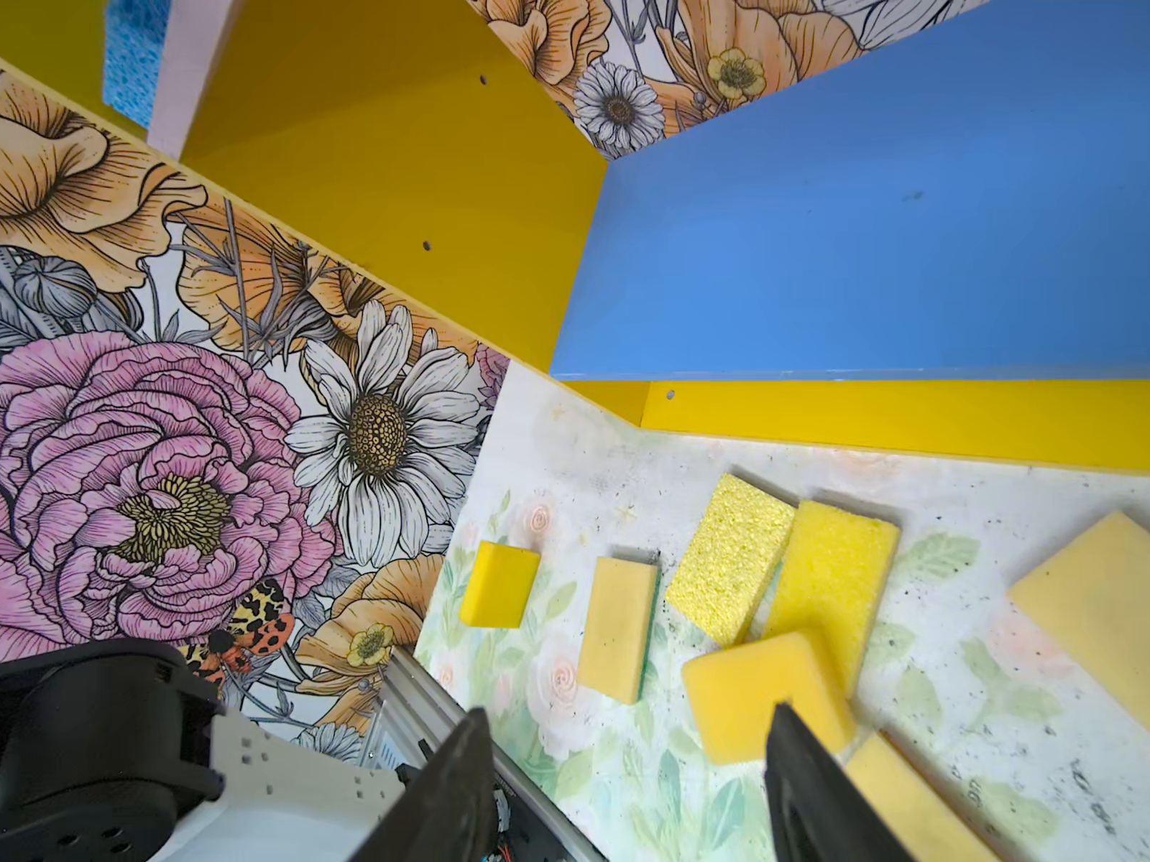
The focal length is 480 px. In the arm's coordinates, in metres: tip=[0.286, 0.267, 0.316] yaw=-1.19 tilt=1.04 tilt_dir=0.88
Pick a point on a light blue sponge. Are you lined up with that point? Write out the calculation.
Light blue sponge: pixel (130, 59)
Where the gripper would land if it went straight down: (920, 685)
Error right in the picture ≈ -0.168 m
Error up in the picture ≈ 0.231 m
Picture right, in the arm's axes = (cos(yaw), sin(yaw)) = (cos(-1.19), sin(-1.19)) = (0.372, -0.928)
Picture up, in the arm's axes = (-sin(yaw), cos(yaw)) = (0.928, 0.372)
Move = error right × picture right + error up × picture up = -0.168 × (0.372, -0.928) + 0.231 × (0.928, 0.372) = (0.152, 0.242) m
Target = tip + move = (0.286, 0.267) + (0.152, 0.242) = (0.438, 0.509) m
Distance to move = √(0.152² + 0.242²) = 0.286 m
Lined up (within 0.02 m)? 0.286 ≥ 0.02, so no
